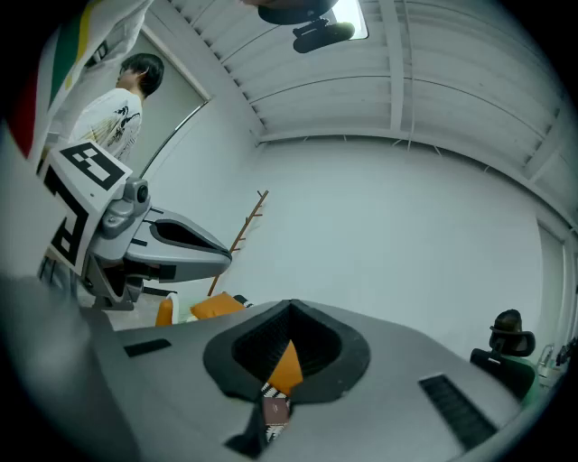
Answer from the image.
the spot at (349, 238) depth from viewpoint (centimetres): 99.1
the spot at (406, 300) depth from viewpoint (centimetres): 66.8
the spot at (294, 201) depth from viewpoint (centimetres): 133.2
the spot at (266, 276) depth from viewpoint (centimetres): 117.0
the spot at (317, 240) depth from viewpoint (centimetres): 109.9
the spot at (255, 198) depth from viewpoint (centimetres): 161.2
